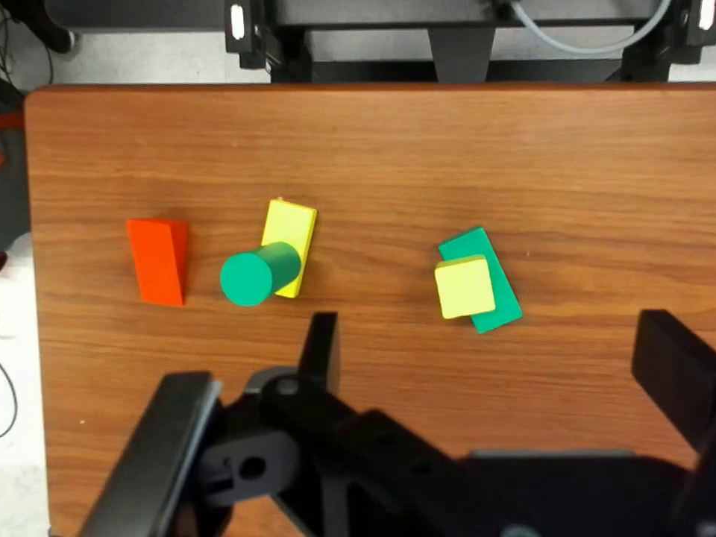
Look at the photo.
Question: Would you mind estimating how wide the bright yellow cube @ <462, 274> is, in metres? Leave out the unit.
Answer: 0.030

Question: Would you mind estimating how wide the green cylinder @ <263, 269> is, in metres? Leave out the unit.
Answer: 0.027

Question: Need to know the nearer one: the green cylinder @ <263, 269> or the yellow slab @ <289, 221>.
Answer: green cylinder

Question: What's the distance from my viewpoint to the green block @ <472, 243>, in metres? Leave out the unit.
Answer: 0.330

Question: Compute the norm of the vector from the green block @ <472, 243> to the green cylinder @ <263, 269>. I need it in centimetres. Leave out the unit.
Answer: 12.4

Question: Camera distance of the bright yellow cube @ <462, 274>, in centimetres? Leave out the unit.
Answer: 30.6

